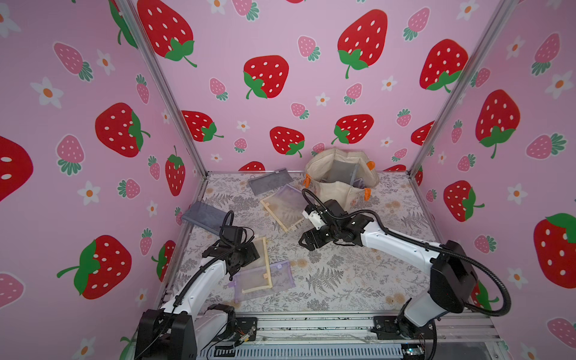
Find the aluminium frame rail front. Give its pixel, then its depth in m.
(268, 323), 0.779 m
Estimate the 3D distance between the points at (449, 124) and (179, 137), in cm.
125.3
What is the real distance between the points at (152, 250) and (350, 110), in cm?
99.5
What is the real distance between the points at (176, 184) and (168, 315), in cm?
70.3
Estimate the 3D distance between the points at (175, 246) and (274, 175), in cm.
59.7
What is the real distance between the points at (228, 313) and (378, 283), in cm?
56.1
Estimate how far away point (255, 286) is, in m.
0.843
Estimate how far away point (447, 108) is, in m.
0.955
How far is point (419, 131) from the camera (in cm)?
107.8
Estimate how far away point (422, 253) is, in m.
0.479
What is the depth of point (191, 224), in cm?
103.3
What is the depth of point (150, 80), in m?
0.838
